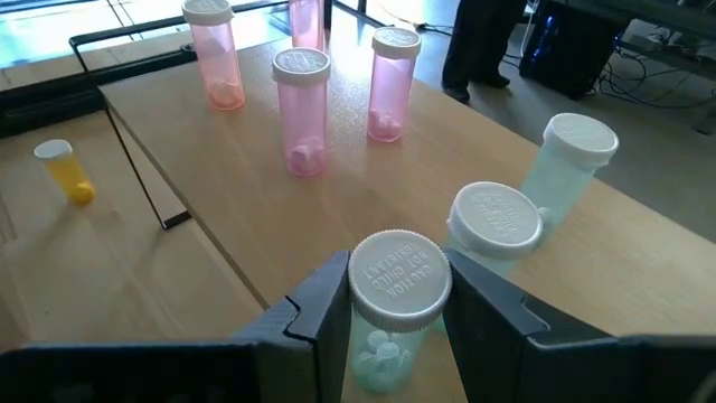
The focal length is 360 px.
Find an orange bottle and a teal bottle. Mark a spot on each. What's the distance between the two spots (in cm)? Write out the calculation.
Orange bottle: pixel (64, 169), depth ≈ 33.5 cm
Teal bottle: pixel (391, 319), depth ≈ 8.2 cm
Difference across the image ≈ 29.3 cm
Depth difference = 33.5 - 8.2 = 25.3 cm
Straight-line distance = sqrt(difference across the image^2 + depth difference^2) = sqrt(29.3^2 + 25.3^2) = 38.7 cm
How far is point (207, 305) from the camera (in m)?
0.300
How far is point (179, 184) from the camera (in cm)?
19.0
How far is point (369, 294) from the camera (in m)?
0.085
